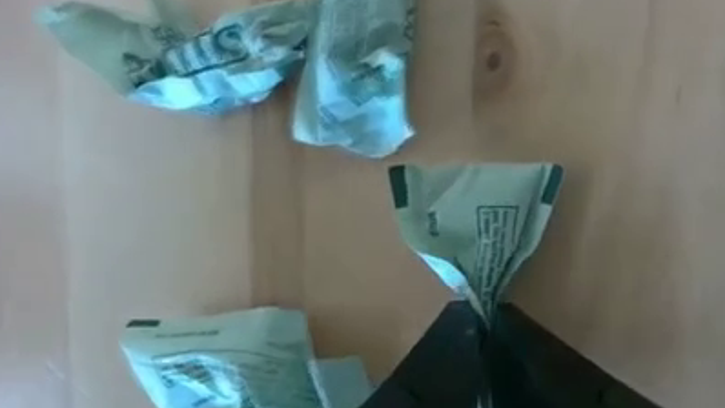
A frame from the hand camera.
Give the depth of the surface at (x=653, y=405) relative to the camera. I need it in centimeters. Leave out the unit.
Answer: 6.3
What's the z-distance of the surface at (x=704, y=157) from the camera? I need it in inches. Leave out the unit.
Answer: 3.7
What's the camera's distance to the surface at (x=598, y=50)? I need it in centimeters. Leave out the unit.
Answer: 9.8
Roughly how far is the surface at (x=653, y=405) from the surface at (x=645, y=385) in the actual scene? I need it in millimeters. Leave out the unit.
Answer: 40
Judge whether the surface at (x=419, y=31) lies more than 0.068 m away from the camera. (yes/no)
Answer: Yes.
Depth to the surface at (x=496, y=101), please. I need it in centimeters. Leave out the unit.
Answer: 10.4
